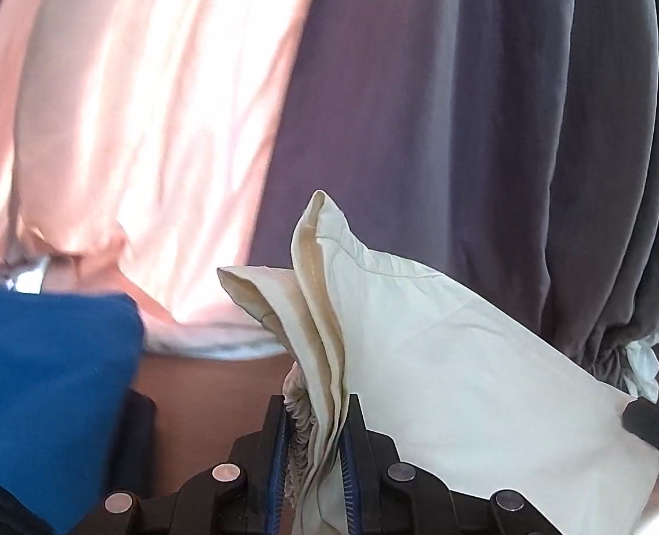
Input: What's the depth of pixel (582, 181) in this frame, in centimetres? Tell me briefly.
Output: Measured from the camera, pixel (582, 181) is 39.1 cm away.
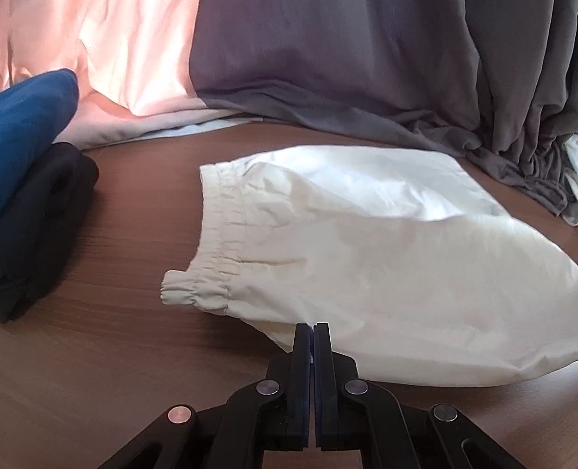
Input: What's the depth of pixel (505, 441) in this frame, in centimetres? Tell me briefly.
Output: Measured from the camera, pixel (505, 441) is 12.0 cm away.
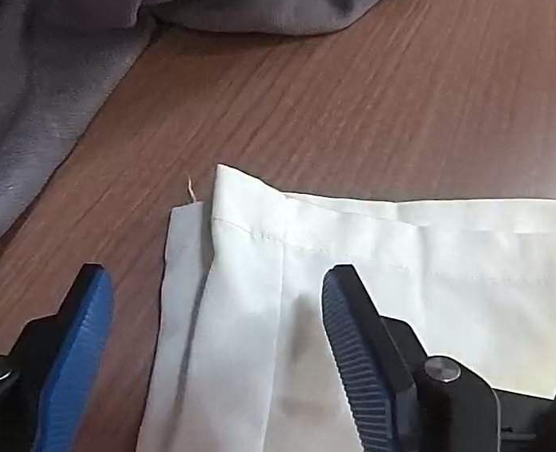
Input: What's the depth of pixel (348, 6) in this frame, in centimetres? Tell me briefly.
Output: Measured from the camera, pixel (348, 6) is 18.6 cm away.
